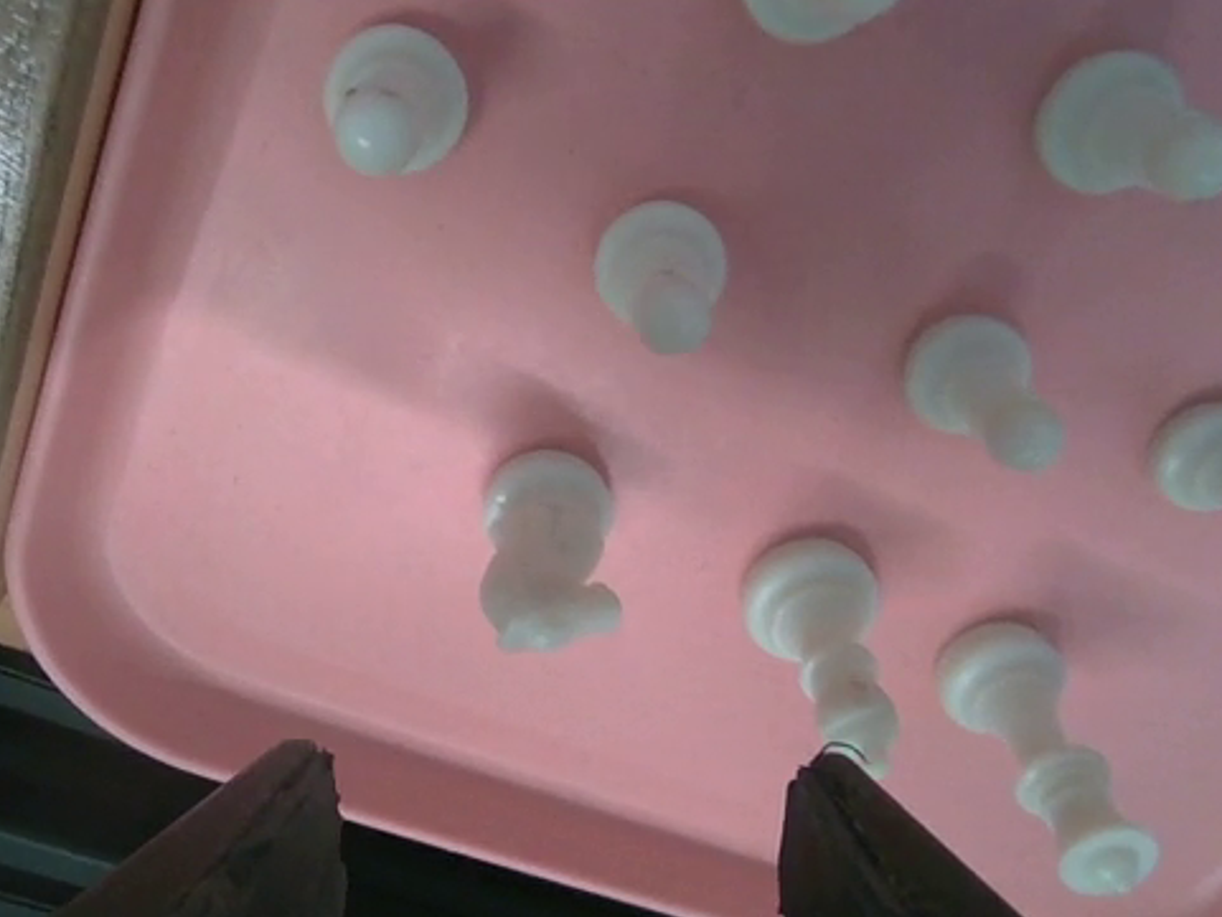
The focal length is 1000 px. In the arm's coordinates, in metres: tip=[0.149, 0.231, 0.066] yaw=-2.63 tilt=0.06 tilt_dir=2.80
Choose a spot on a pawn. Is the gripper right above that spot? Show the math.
Pawn: at (1121, 130)
Going straight down, the gripper lands at: (564, 642)
Error right in the picture ≈ 0.063 m
Error up in the picture ≈ 0.054 m
Picture right, in the arm's axes = (cos(yaw), sin(yaw)) = (cos(-2.63), sin(-2.63)) = (-0.872, -0.490)
Picture up, in the arm's axes = (-sin(yaw), cos(yaw)) = (0.490, -0.872)
Move = error right × picture right + error up × picture up = 0.063 × (-0.872, -0.490) + 0.054 × (0.490, -0.872) = (-0.028, -0.078) m
Goal = tip + move = (0.149, 0.231) + (-0.028, -0.078) = (0.121, 0.153) m
Length of the move = √((-0.028)² + (-0.078)²) = 0.083 m
Lined up (within 0.02 m)? 0.083 ≥ 0.02, so no
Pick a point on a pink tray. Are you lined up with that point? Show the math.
Pink tray: at (308, 351)
Going straight down, the gripper lands at: (564, 642)
Error right in the picture ≈ -0.033 m
Error up in the picture ≈ 0.025 m
Picture right, in the arm's axes = (cos(yaw), sin(yaw)) = (cos(-2.63), sin(-2.63)) = (-0.872, -0.490)
Picture up, in the arm's axes = (-sin(yaw), cos(yaw)) = (0.490, -0.872)
Move = error right × picture right + error up × picture up = -0.033 × (-0.872, -0.490) + 0.025 × (0.490, -0.872) = (0.041, -0.006) m
Goal = tip + move = (0.149, 0.231) + (0.041, -0.006) = (0.190, 0.225) m
Length of the move = √(0.041² + (-0.006)²) = 0.041 m
Lined up (within 0.02 m)? 0.041 ≥ 0.02, so no
